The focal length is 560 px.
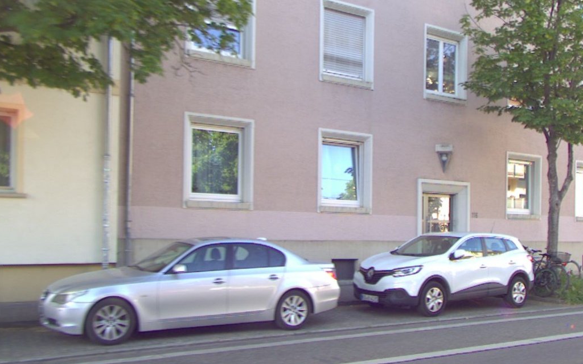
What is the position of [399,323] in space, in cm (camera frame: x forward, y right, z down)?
(893, 176, 222)

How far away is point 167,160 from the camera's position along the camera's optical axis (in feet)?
39.7

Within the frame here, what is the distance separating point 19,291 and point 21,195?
5.67 ft

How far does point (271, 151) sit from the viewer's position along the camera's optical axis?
13294 millimetres

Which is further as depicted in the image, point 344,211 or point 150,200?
point 344,211

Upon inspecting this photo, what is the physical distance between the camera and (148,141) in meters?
11.9

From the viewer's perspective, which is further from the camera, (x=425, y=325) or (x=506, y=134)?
(x=506, y=134)

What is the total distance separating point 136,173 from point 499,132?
11077 mm

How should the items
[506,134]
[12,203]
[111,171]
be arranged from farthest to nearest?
[506,134], [111,171], [12,203]

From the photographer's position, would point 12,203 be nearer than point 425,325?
No

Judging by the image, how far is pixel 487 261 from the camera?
11550 millimetres

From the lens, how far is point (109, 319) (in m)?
7.83

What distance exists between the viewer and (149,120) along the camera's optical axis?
1194cm

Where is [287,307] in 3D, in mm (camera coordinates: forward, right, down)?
(9075, -58, 1988)

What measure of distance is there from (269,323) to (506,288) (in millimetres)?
5789

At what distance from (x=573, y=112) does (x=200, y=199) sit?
8858mm

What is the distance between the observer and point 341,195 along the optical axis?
14.5 m

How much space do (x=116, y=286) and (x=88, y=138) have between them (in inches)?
170

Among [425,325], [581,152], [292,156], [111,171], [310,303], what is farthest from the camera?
[581,152]

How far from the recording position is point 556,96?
1270cm

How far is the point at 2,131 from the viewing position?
432 inches

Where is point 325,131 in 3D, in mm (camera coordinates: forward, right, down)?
(14201, 858, -1223)

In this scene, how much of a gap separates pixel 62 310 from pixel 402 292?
589 centimetres
